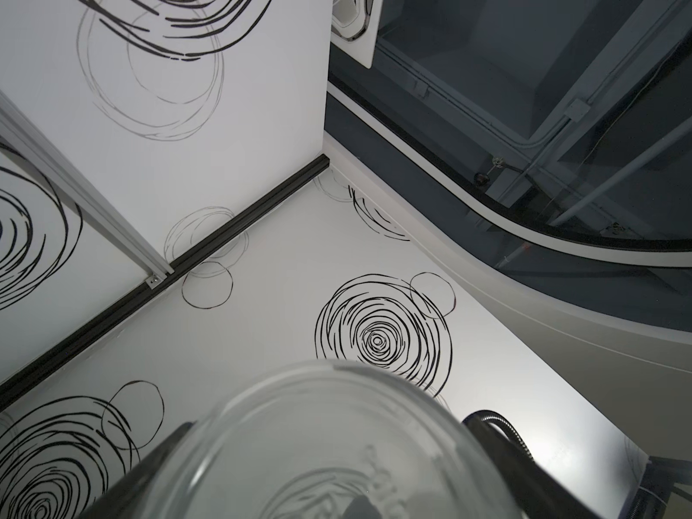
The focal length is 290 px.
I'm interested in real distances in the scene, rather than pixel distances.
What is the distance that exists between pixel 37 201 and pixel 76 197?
0.191ft

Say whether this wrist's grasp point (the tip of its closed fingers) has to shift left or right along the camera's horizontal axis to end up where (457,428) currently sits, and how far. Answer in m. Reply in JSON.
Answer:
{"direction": "right", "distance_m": 0.042}

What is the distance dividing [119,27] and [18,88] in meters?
0.128

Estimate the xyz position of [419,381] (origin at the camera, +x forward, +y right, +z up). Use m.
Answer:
(0.652, 0.163, -0.256)

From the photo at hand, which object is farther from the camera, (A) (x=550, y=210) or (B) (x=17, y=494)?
(A) (x=550, y=210)

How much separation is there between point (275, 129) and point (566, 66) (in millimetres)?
2172

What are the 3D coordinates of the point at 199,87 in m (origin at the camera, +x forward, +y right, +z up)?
(0.461, -0.239, 0.262)

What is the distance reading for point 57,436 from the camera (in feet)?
1.721

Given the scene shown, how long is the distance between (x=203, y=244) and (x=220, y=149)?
237 mm

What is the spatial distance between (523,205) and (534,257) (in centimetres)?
37.8

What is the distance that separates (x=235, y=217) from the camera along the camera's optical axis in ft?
2.429

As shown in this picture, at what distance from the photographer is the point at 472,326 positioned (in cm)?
72.3

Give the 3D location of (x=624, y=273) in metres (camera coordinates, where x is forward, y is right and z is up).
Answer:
(1.978, 1.816, -0.086)

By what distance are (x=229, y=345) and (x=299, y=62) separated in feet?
1.901

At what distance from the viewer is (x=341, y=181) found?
867mm

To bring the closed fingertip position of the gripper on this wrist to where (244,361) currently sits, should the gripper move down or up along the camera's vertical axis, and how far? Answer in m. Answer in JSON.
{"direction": "down", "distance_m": 0.160}

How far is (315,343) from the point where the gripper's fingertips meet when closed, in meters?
0.583

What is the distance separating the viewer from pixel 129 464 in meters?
0.523

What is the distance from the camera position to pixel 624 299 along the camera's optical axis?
6.549ft

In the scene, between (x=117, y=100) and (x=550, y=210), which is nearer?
(x=117, y=100)

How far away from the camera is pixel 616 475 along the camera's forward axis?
62.4cm

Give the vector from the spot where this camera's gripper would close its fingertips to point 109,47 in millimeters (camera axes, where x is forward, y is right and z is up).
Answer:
(251, -289, 297)

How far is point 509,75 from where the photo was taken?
2.139m

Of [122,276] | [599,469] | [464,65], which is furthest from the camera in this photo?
[464,65]

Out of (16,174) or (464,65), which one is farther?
(464,65)

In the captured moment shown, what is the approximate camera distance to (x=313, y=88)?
25.98 inches

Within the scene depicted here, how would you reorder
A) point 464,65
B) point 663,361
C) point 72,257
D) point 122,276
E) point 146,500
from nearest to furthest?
point 146,500, point 72,257, point 122,276, point 663,361, point 464,65
